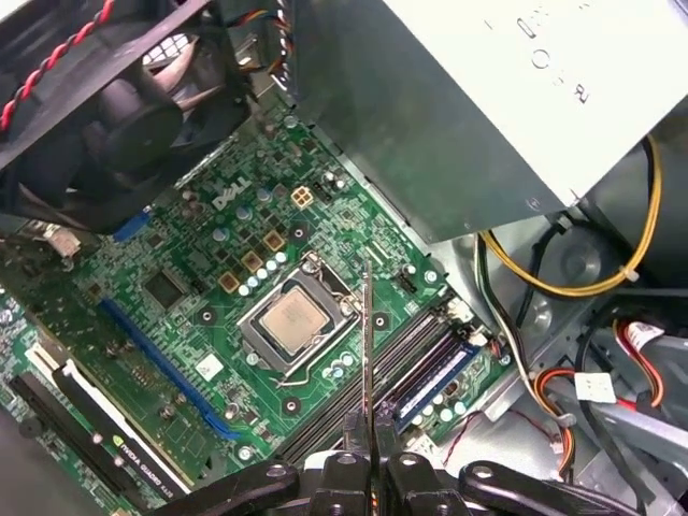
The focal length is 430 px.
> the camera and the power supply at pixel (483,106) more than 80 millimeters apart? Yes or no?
Yes.
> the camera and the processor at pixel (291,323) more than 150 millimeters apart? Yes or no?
Yes.
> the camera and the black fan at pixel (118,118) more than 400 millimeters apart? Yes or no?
No.
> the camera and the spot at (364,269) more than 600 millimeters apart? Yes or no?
No.
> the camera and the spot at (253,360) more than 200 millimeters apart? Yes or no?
Yes.
